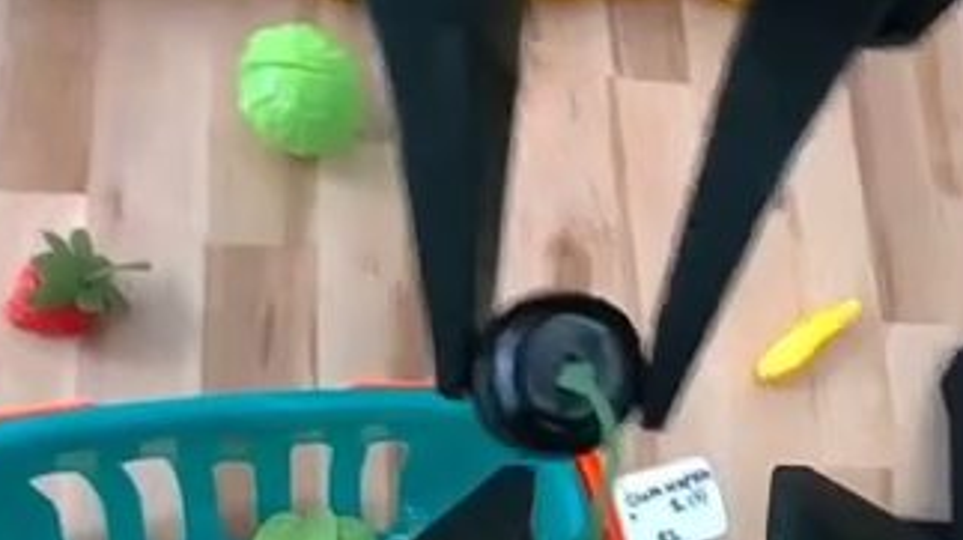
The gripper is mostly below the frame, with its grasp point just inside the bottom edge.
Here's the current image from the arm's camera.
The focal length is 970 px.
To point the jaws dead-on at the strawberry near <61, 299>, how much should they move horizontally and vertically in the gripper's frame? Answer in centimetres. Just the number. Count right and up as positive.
[-19.6, -4.5]
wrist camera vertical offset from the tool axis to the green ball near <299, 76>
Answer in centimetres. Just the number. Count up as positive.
+2.7
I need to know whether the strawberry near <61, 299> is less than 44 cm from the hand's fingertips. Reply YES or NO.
YES
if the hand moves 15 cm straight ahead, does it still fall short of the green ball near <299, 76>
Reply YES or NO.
YES
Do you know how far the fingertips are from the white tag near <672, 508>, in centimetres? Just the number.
30.9
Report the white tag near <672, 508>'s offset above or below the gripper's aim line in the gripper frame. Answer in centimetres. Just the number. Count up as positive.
-15.0
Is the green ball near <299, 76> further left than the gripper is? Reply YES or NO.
YES
